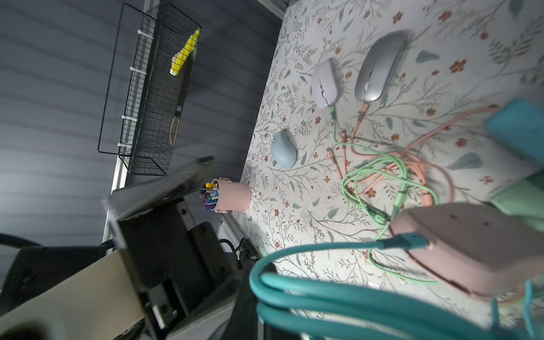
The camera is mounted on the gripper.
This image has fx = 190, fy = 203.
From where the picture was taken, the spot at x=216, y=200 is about 0.590 m away.
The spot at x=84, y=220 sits 0.569 m from the camera.
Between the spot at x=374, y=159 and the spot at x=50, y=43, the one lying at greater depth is the spot at x=50, y=43.
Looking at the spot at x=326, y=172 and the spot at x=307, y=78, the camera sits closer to the spot at x=326, y=172.
